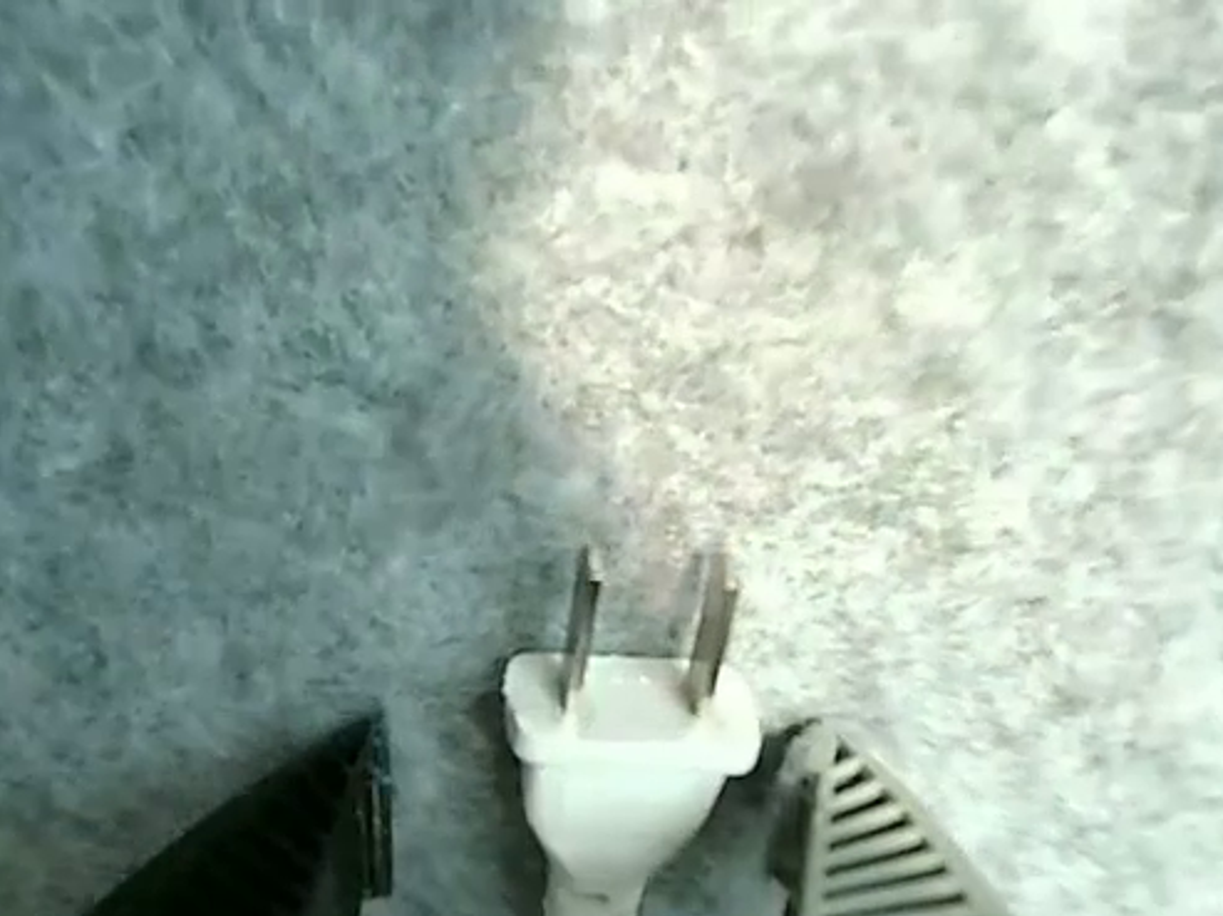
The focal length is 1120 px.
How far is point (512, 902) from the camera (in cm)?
12.8
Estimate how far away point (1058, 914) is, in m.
0.122
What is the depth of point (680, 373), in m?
0.096
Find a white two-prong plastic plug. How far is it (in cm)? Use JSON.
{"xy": [631, 748], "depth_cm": 10.5}
